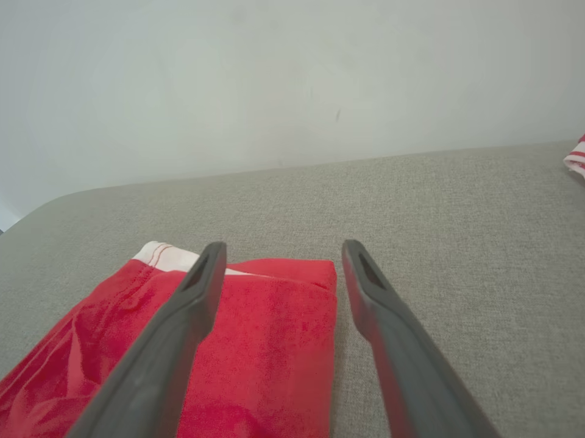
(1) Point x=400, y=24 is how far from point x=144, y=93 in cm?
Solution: Approximately 42.1 centimeters.
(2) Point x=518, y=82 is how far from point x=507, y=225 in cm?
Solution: Approximately 27.6 centimeters.
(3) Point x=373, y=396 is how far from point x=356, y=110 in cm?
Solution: Approximately 40.0 centimeters.
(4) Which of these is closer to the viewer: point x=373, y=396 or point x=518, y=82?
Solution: Point x=373, y=396.
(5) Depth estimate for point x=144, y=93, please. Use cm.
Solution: Approximately 53.5 centimeters.
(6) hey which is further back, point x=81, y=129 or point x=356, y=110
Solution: Point x=81, y=129.
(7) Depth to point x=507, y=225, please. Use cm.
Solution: Approximately 20.8 centimeters.
